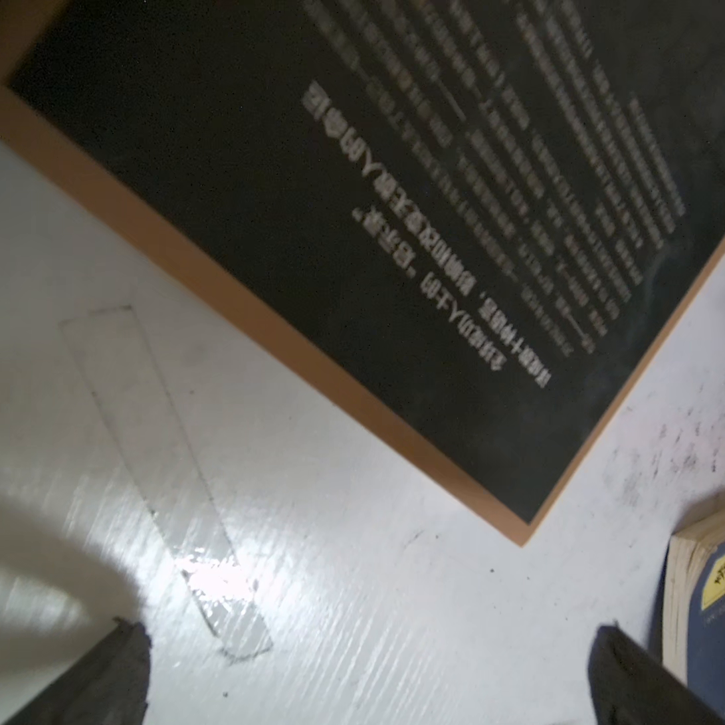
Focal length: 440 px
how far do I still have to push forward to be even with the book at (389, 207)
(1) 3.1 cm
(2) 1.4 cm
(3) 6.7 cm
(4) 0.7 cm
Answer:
(1)
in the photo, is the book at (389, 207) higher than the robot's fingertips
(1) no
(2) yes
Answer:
(2)
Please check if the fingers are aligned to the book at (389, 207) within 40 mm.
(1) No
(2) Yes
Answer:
(1)
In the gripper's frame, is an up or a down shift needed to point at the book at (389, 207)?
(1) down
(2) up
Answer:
(2)
